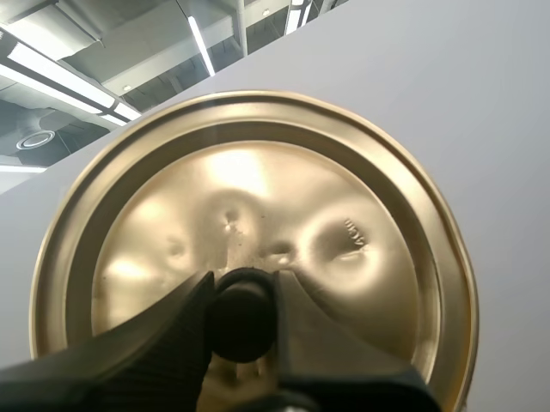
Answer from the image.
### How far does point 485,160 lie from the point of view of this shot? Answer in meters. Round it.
Approximately 0.19 m.

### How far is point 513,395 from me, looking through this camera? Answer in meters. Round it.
Approximately 0.17 m.

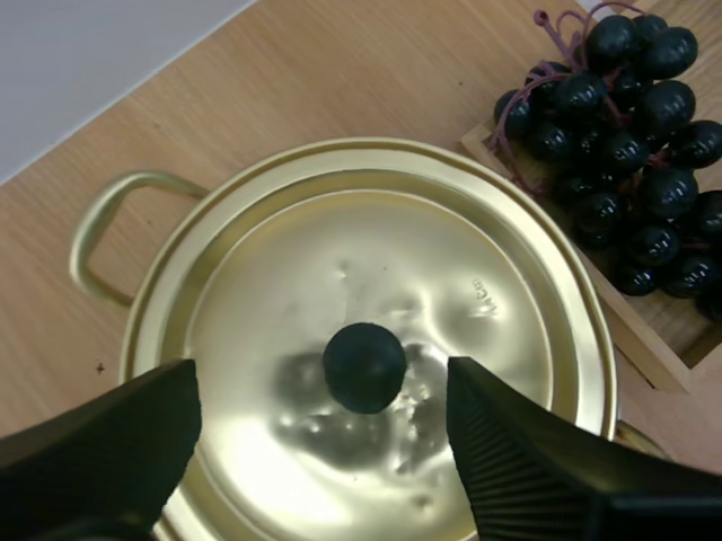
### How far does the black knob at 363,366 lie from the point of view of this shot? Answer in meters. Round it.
Approximately 0.12 m.

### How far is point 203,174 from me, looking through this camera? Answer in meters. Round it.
Approximately 0.24 m.

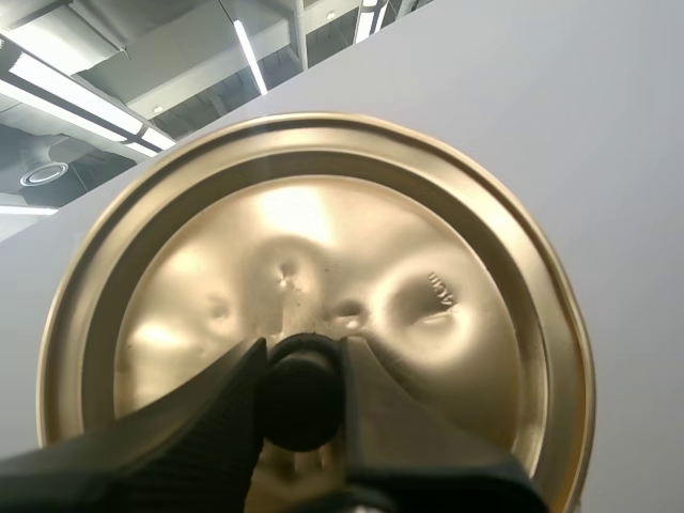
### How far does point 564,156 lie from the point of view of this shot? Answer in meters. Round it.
Approximately 0.20 m.

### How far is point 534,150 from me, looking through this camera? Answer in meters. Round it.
Approximately 0.20 m.

